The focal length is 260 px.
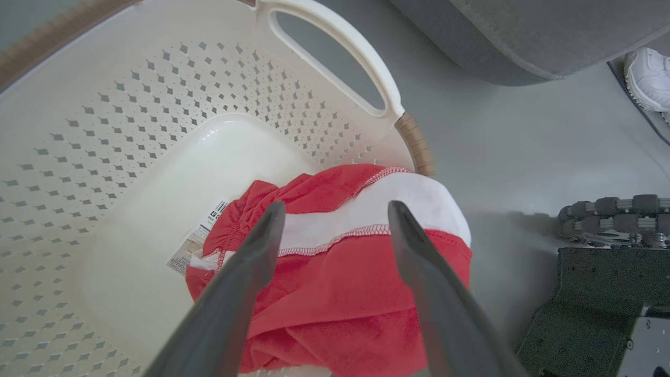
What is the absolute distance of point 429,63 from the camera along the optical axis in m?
0.359

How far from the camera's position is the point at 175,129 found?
25.4cm

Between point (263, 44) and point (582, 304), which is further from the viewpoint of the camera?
point (582, 304)

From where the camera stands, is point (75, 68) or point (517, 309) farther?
point (517, 309)

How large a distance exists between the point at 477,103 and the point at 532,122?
103 mm

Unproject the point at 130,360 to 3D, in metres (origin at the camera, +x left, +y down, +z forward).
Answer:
(0.178, 0.149, 0.208)

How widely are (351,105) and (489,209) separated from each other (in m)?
0.271

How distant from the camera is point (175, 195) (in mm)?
260

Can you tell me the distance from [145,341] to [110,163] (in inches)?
6.41

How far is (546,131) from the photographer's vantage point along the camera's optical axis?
395 millimetres

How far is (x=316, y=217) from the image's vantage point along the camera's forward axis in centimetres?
20.3

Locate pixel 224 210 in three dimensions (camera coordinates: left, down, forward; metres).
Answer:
(0.109, 0.021, 0.253)

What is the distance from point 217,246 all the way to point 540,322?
0.358m

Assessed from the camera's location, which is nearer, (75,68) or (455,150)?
(75,68)

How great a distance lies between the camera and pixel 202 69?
0.723ft

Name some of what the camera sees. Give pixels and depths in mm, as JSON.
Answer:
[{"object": "barcode label", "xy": [200, 237], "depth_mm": 251}]

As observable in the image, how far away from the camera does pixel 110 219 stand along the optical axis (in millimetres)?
240

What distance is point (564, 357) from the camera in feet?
0.738
